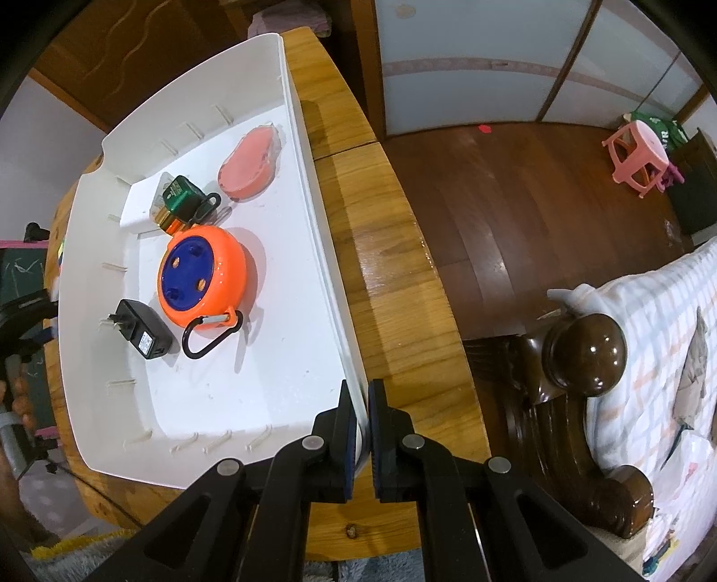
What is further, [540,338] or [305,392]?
[540,338]

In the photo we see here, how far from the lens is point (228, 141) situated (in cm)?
21.1

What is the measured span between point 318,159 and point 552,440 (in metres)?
0.55

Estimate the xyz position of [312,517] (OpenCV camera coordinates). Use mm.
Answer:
(-40, 157, 172)

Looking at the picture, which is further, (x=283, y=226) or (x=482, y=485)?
(x=283, y=226)

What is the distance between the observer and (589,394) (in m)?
0.26

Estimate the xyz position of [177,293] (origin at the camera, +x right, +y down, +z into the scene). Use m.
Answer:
(-0.129, -0.016, 0.161)

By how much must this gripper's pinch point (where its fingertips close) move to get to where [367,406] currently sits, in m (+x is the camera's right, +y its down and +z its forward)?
(0.001, -0.002, -0.026)

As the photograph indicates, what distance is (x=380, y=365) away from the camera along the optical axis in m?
0.18

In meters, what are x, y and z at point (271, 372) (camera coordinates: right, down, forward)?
(-0.063, 0.039, 0.182)

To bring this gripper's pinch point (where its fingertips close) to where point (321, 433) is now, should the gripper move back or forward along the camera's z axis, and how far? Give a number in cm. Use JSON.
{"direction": "back", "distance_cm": 4.1}

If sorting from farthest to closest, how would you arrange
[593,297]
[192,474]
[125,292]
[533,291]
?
[533,291] → [593,297] → [125,292] → [192,474]

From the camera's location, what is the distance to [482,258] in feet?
2.72

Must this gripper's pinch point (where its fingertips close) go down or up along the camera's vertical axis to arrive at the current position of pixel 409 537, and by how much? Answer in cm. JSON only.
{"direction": "down", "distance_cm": 13.3}

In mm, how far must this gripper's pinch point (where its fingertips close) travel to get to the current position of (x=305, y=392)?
64

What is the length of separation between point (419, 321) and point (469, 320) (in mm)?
702

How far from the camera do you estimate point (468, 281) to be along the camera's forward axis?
82.8 cm

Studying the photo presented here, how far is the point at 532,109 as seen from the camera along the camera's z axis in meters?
0.75

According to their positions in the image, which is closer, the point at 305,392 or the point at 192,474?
the point at 192,474

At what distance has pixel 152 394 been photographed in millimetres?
194

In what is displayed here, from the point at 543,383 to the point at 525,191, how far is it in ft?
2.72

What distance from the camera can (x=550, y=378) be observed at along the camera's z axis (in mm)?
328

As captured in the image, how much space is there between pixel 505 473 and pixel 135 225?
31.6cm

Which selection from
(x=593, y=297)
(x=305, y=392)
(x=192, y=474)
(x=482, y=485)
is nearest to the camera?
(x=482, y=485)

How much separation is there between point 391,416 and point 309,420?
0.10 m

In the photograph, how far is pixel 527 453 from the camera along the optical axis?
48.8 cm

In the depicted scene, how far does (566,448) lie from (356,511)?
40.7 centimetres
